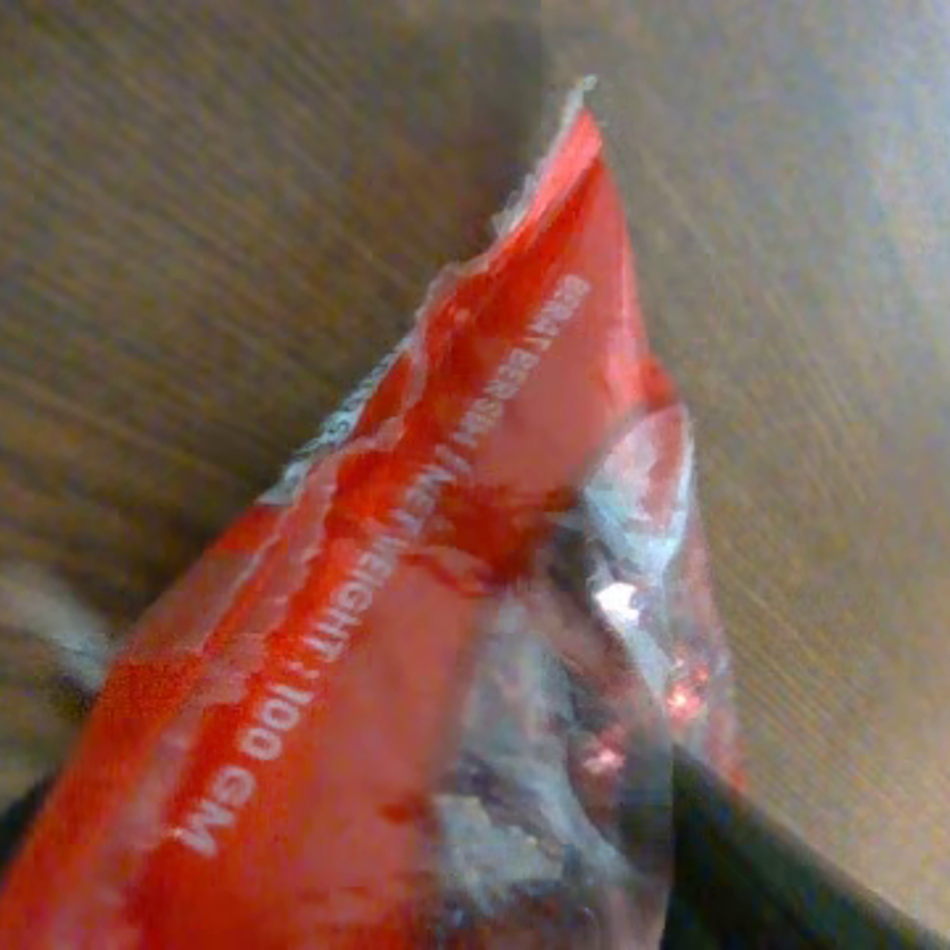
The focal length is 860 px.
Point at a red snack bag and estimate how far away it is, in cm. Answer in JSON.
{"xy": [415, 676], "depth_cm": 6.8}
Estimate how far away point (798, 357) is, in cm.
15.5
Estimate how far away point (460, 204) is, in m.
0.105
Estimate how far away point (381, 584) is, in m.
0.071
